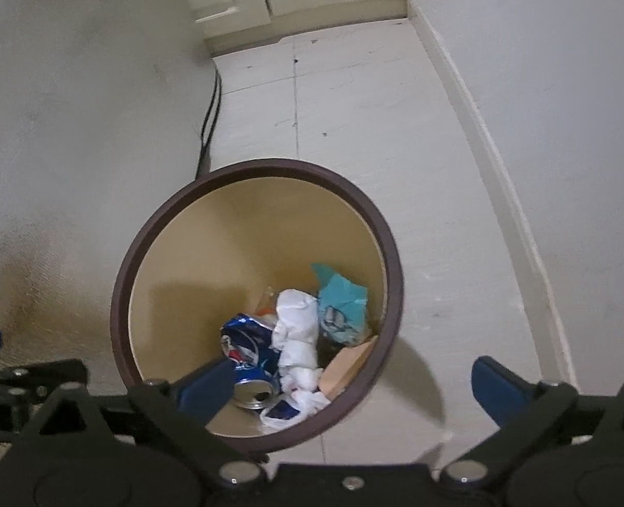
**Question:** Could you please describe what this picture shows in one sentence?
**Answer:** A gripper is held above a round bin with a dark rim, which contains a blue can, crumpled white paper, a teal wrapper and other rubbish, on a pale floor beside a wall.

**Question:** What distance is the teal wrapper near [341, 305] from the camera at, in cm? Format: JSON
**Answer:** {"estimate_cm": 41.4}

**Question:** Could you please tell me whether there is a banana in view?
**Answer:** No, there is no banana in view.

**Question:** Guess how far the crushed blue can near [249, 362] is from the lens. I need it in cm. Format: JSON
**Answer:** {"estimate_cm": 42.5}

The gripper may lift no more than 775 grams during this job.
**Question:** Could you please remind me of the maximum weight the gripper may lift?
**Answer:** 775 grams

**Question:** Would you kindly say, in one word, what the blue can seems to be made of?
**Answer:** Metal

